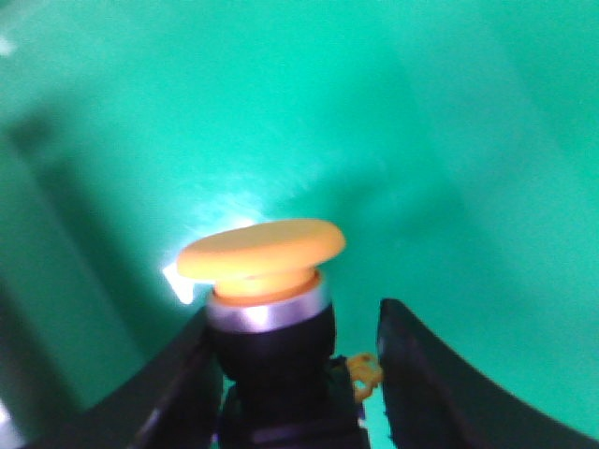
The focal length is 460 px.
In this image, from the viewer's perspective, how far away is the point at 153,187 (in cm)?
17.7

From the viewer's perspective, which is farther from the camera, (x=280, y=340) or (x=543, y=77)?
(x=543, y=77)

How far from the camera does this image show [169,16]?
177 millimetres

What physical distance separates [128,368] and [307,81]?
0.411 ft

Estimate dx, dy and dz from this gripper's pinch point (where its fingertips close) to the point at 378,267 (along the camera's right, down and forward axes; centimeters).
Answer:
(2.9, -1.1, 6.1)

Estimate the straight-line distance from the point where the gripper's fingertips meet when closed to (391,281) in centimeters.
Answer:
7.0

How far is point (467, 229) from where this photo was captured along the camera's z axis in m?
0.177

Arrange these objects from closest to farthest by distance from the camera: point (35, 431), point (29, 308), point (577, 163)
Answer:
point (35, 431)
point (29, 308)
point (577, 163)

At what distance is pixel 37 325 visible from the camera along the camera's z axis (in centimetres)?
14.3

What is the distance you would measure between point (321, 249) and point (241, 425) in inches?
1.58

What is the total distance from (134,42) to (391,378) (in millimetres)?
156

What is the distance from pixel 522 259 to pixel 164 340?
0.460ft

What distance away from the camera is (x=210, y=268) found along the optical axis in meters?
0.099

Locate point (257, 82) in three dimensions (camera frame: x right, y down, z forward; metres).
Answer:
(-0.015, -0.050, 0.177)

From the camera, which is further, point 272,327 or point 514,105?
point 514,105

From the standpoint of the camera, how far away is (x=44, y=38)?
17.6cm

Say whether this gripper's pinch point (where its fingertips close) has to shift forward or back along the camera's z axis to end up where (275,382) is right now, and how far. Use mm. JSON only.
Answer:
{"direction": "back", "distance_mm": 21}

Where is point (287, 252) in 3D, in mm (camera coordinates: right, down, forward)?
(-2, 8, 99)

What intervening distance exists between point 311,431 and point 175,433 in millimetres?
39

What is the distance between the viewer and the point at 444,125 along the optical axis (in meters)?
0.177

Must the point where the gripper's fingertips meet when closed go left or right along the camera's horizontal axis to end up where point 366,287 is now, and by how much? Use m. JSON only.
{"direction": "right", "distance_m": 0.024}

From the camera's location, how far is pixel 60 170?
17.6 cm

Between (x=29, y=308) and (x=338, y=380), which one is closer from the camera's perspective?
(x=338, y=380)

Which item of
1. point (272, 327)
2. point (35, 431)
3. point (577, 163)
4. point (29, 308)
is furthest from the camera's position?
point (577, 163)

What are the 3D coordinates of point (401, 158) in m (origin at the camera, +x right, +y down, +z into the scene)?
(0.040, -0.021, 0.177)

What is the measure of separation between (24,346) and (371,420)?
0.107m

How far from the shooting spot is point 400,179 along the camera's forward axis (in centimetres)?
17.7
